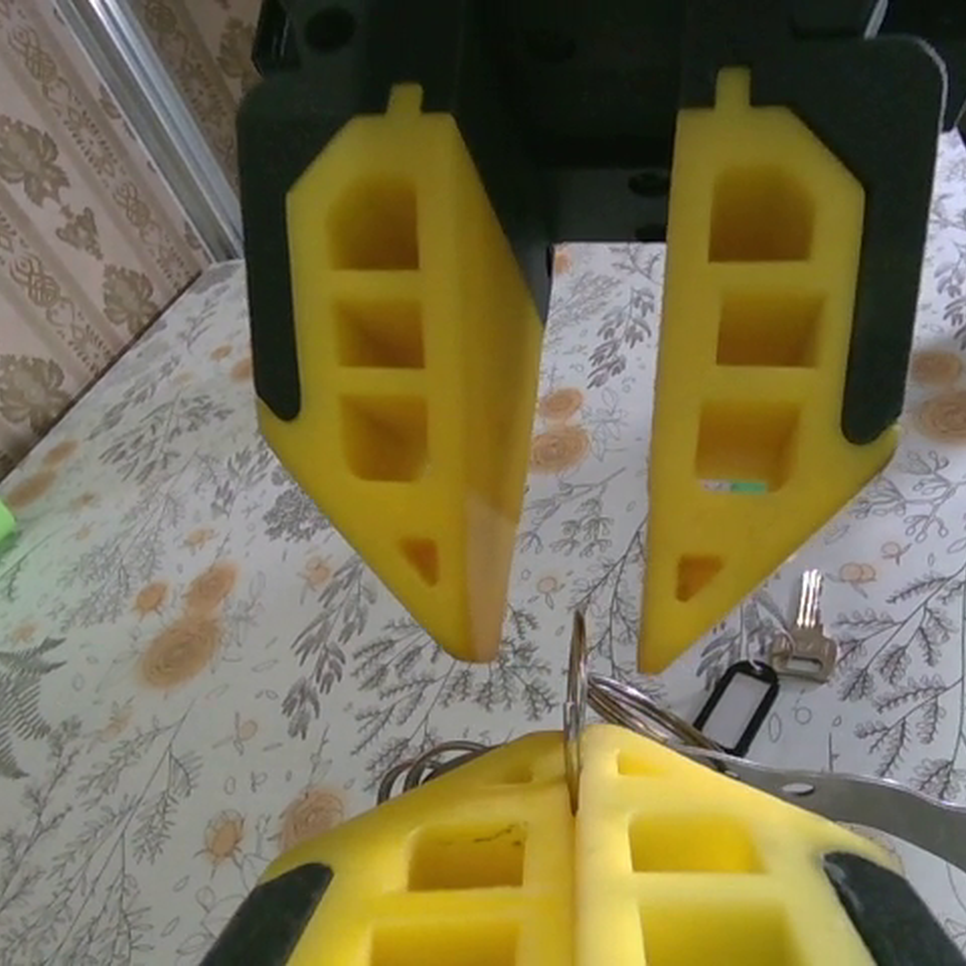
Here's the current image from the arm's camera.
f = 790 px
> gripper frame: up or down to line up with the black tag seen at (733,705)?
down
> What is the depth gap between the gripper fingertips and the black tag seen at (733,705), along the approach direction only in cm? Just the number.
15.8
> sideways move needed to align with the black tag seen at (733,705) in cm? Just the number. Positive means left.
-6.2
